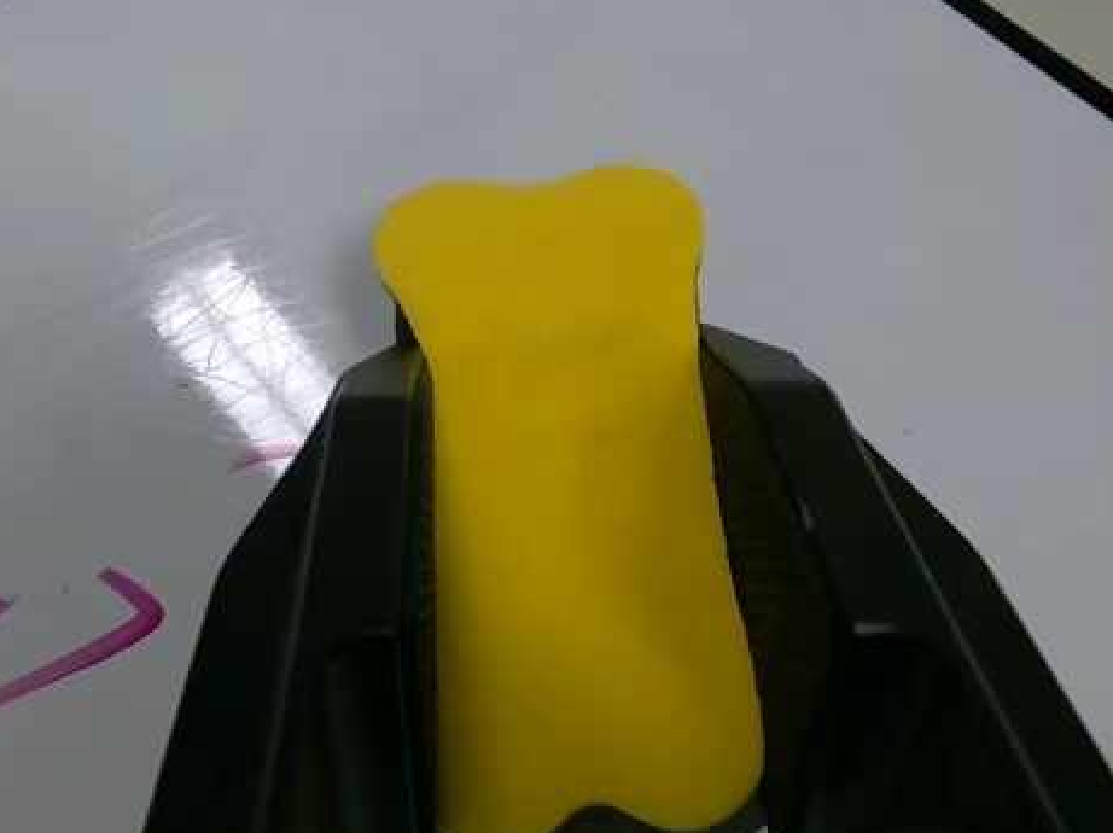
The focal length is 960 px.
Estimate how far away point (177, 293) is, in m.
0.123
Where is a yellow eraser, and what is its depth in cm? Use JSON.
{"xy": [592, 660], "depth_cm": 7.8}
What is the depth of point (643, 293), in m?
0.098
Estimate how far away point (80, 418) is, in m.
0.115
